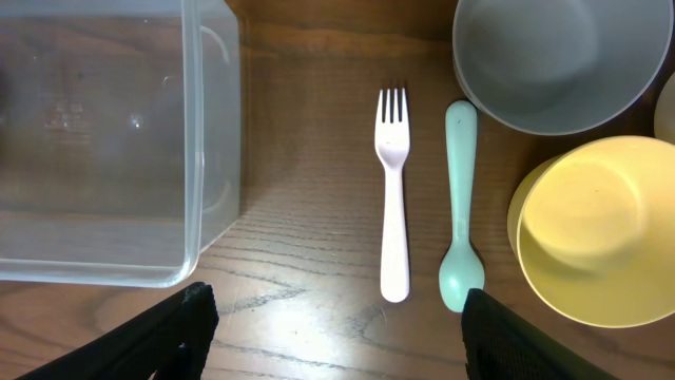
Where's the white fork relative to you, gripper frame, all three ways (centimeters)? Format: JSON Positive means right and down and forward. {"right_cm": 4.2, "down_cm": -0.5, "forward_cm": 17.6}
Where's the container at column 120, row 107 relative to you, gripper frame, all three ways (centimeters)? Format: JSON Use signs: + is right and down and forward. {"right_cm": -17.2, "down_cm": -1.8, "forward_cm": 20.0}
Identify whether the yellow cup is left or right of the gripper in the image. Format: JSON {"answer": "right"}
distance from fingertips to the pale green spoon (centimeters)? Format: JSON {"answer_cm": 19.3}
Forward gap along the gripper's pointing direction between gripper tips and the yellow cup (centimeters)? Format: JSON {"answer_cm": 14.7}
